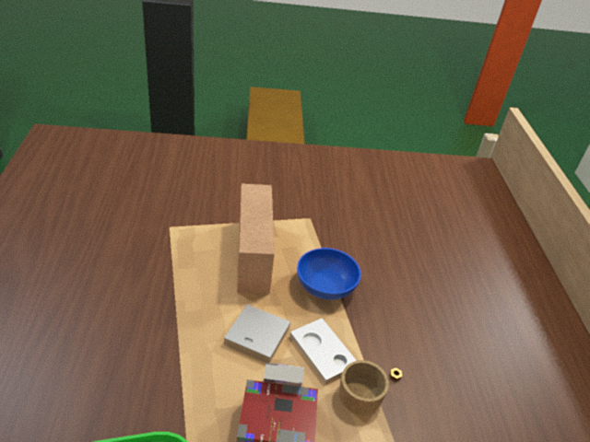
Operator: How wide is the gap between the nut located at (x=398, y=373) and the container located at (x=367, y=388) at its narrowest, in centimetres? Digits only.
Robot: 2.8
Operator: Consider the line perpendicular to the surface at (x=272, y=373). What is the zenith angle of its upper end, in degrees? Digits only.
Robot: 24
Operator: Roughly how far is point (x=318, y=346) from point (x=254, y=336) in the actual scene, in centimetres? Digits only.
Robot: 10.2
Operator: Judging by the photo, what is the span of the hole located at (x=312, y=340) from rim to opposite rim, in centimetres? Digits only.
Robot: 3.1
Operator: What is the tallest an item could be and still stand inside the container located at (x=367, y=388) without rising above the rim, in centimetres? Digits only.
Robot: 3.5
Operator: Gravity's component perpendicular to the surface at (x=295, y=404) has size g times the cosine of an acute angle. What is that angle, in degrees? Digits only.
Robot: 0
